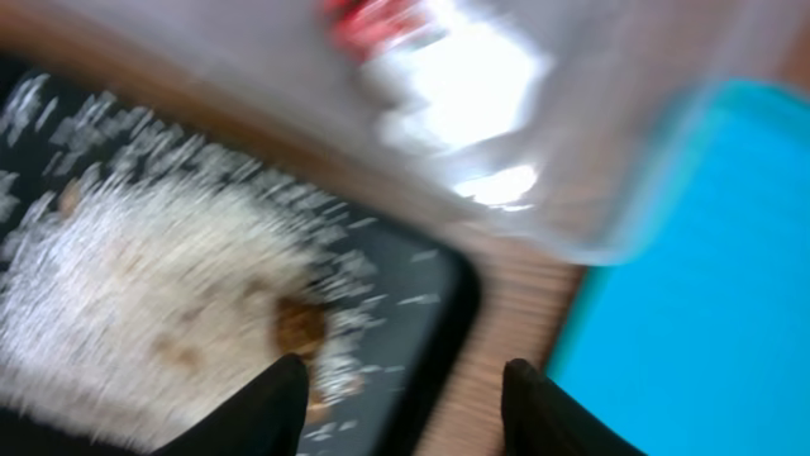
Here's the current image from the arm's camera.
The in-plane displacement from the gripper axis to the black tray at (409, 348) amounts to 2 millimetres to the right and 98 millimetres down.
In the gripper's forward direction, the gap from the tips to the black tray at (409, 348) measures 116 millimetres.
